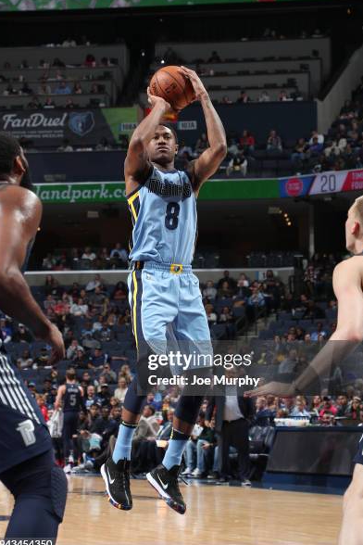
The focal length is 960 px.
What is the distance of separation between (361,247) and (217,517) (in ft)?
23.4

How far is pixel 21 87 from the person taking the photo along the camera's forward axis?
34.9 m

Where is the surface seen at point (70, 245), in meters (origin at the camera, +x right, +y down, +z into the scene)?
(-4.30, -1.06, 37.25)

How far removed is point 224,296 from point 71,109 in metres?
10.3

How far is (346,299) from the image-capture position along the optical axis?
420 centimetres

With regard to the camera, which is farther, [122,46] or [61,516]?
[122,46]

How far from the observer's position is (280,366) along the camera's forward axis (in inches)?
384

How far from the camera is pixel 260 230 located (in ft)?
119

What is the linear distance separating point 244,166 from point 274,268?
11.0 ft

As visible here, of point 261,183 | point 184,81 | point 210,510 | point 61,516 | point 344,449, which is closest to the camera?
point 61,516

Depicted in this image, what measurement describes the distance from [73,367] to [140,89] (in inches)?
639

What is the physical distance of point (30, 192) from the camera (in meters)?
3.76

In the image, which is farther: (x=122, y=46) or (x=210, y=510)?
(x=122, y=46)

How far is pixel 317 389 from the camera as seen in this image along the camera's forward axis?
4457 mm

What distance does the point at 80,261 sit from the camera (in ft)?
98.5

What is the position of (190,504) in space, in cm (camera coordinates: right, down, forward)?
(12, 304, 1257)

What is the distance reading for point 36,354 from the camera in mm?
24354

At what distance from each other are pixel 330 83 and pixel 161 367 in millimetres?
29228

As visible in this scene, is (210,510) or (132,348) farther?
(132,348)

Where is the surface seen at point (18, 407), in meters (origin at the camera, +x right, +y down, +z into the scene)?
(-0.62, 0.51, 3.66)

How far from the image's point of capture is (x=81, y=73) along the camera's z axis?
35629 millimetres

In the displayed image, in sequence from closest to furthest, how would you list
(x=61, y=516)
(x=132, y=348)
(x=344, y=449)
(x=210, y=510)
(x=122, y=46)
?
(x=61, y=516), (x=210, y=510), (x=344, y=449), (x=132, y=348), (x=122, y=46)

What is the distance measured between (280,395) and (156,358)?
2355mm
